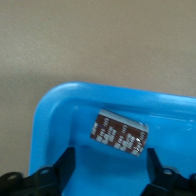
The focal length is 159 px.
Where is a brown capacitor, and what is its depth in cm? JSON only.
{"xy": [119, 132], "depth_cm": 13.0}
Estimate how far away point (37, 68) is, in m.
0.155
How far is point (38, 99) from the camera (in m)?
0.158
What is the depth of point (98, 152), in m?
0.158
